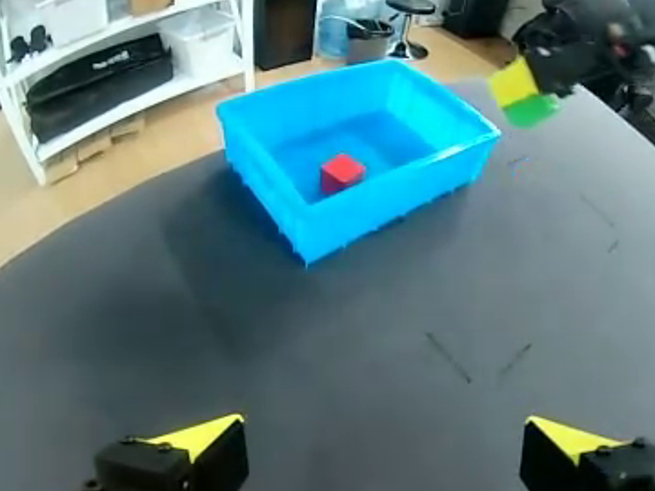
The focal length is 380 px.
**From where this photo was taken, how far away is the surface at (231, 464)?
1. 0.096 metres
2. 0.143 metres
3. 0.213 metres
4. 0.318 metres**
1.

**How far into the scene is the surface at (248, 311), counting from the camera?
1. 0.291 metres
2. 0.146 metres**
1.

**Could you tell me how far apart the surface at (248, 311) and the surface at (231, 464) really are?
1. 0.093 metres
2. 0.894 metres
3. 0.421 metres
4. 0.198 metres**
4.

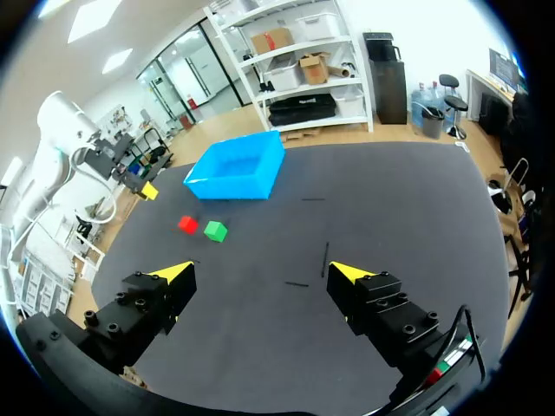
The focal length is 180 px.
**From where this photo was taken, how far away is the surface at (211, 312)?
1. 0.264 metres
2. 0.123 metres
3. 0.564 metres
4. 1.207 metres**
1.

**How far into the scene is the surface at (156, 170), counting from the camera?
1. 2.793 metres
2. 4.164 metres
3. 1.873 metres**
1.

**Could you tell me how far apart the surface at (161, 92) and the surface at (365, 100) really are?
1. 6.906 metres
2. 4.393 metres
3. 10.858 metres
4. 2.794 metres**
2.

